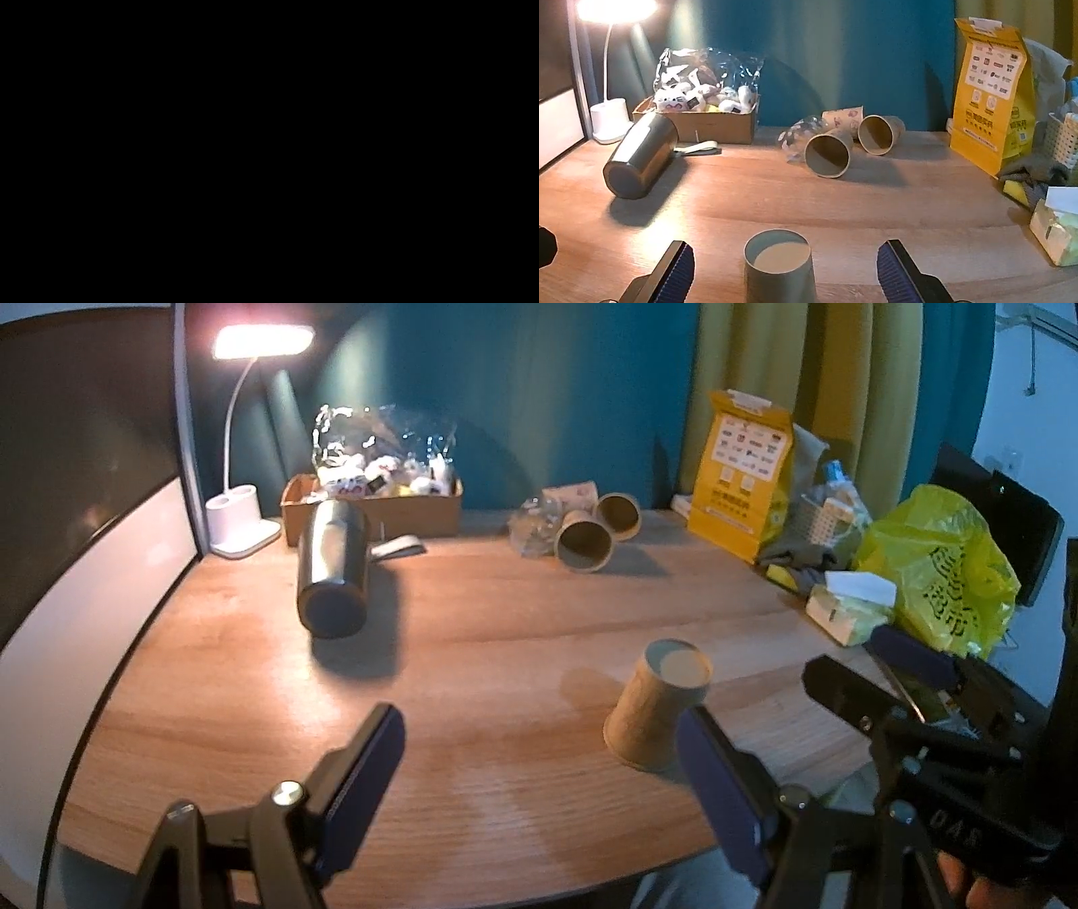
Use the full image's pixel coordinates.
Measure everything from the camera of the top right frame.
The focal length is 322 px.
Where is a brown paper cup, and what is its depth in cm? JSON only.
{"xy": [779, 294], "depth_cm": 22.5}
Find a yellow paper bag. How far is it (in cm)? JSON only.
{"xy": [990, 99], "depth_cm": 45.1}
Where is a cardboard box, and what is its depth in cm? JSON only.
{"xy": [702, 119], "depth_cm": 60.0}
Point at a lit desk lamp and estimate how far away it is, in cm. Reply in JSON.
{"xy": [612, 8], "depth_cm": 51.2}
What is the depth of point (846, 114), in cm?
60.7
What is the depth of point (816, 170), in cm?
51.0
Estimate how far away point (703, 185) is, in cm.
48.3
